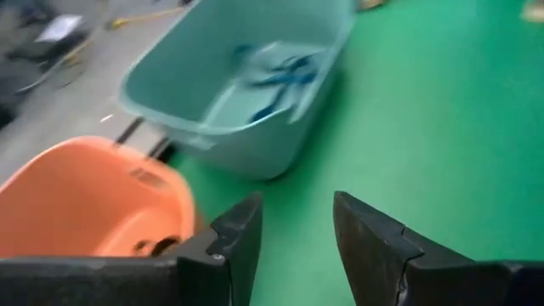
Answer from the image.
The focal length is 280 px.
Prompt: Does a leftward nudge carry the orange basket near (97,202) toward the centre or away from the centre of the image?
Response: Away from the centre

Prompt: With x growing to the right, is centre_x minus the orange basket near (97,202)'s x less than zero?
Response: No

